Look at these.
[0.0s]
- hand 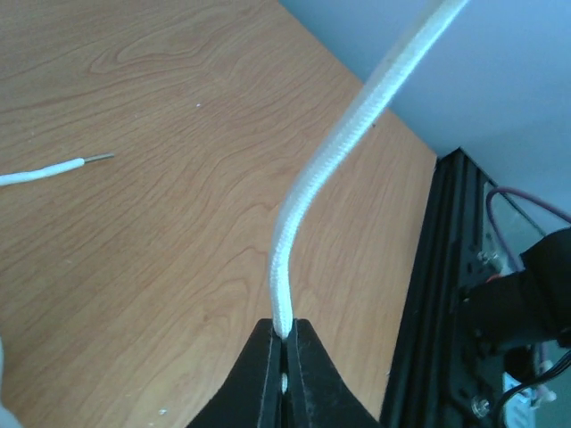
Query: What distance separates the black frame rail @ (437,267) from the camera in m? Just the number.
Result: 0.374
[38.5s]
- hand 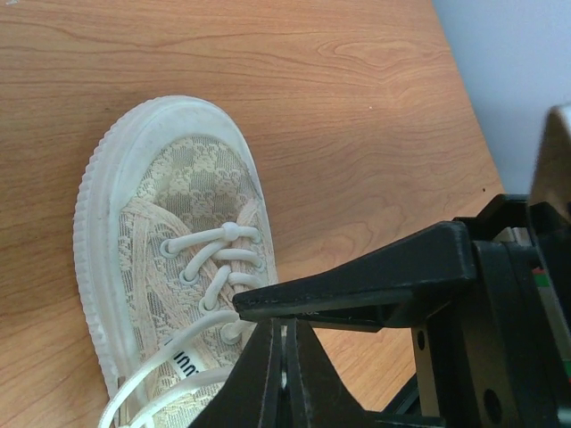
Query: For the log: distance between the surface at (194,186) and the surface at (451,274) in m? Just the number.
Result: 0.134
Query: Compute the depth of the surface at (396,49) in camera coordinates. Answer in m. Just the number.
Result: 0.440
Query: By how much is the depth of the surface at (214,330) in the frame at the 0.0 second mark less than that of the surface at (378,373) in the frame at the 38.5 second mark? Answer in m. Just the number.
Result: 0.080
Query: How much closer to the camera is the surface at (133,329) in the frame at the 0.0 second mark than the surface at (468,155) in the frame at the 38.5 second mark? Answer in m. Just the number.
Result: 0.311
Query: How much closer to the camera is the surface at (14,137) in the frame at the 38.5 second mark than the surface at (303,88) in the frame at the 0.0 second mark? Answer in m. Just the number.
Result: 0.225
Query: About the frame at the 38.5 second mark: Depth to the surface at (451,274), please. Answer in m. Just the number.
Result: 0.099
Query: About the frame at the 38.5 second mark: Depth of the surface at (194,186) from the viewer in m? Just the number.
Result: 0.187
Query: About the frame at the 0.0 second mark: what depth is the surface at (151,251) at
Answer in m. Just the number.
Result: 0.213
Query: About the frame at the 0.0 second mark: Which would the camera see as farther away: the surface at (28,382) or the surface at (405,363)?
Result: surface at (405,363)
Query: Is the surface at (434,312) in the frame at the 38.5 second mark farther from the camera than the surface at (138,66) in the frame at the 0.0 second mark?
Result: Nope.
